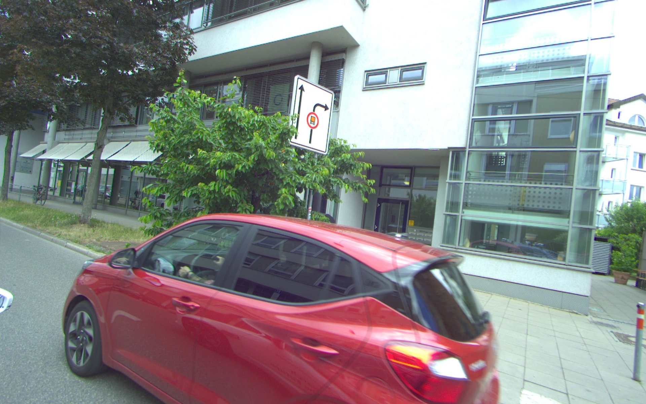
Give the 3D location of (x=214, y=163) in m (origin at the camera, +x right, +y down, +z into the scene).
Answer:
(-1.79, -0.75, 5.39)

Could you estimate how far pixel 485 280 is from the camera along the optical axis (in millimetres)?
8754

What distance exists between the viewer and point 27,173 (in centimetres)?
3012

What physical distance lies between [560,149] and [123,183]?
22.5 metres

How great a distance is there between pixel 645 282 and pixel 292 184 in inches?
714

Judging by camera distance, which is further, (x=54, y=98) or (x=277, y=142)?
(x=54, y=98)

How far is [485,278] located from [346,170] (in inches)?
192

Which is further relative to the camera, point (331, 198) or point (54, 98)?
point (54, 98)

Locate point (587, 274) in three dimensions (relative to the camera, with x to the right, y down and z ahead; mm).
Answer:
(6071, 1407, 7674)

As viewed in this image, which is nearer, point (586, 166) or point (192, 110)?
point (192, 110)

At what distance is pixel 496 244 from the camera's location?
15921mm

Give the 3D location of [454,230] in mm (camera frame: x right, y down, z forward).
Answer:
(3663, 534, 9390)

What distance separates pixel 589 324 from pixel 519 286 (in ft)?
5.56

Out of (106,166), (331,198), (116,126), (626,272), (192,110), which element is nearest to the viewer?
(192,110)

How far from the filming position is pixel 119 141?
62.6 feet

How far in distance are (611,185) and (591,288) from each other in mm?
30960

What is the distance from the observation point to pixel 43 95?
13.8 m

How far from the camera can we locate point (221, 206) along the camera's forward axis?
591 centimetres

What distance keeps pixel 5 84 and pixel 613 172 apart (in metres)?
46.7

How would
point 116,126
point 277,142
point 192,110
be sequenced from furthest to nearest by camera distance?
point 116,126
point 192,110
point 277,142

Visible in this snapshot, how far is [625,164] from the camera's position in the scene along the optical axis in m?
32.3

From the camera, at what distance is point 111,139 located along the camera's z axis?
19.8m

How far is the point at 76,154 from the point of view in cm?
2048
